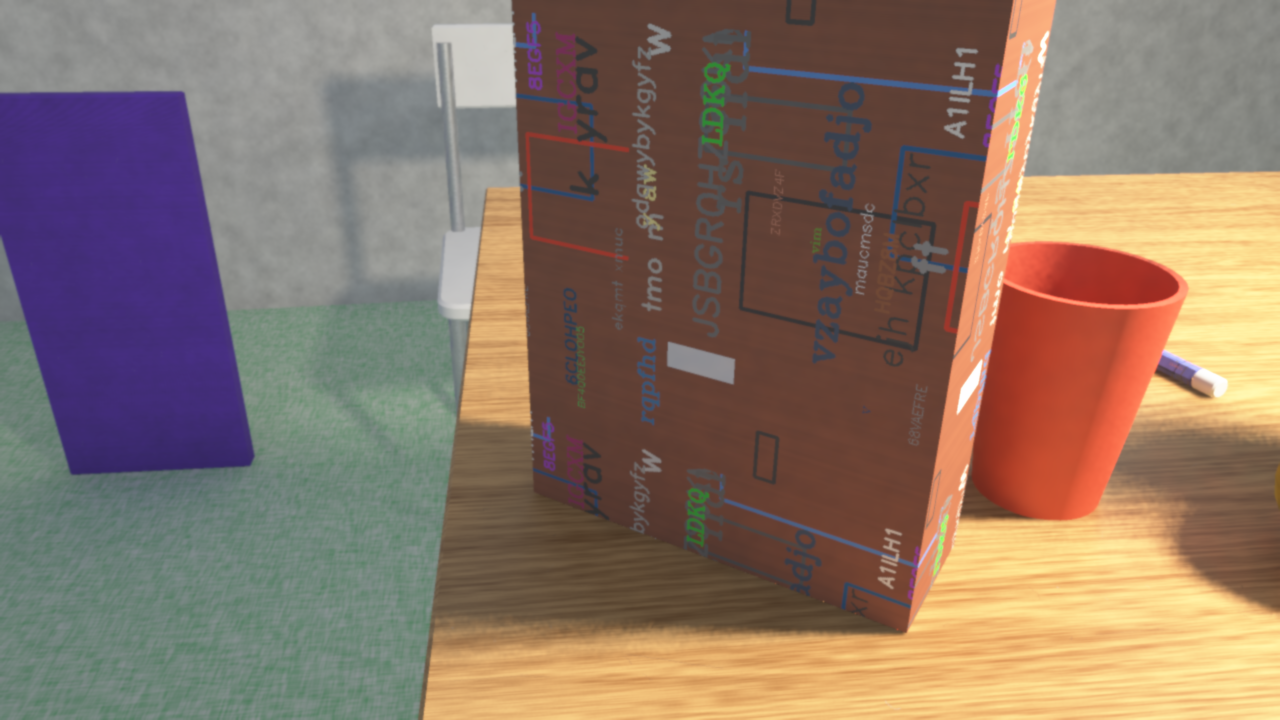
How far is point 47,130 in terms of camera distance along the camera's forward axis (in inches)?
64.67

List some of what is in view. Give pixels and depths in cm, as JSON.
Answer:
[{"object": "cup", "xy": [1068, 373], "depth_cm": 35.0}]

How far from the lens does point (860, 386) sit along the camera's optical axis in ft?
0.979

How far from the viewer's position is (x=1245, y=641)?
32.3cm

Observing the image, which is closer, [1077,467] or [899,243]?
[899,243]

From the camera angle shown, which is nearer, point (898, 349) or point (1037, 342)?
point (898, 349)

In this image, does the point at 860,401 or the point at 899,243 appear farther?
the point at 860,401

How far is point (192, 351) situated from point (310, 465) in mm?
325

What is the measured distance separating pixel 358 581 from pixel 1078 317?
1.507 metres

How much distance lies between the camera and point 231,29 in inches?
94.44

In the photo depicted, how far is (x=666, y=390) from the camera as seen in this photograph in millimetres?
340

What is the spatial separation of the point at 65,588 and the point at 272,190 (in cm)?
128.3

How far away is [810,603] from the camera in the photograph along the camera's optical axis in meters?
0.338

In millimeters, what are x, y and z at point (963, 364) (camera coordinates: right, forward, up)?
(100, 295, -1)

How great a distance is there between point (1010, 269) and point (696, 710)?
0.731 ft

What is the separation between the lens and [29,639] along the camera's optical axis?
1508mm

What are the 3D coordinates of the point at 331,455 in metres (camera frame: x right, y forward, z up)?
(-0.649, 2.012, -0.201)

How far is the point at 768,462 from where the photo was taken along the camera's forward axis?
1.077ft
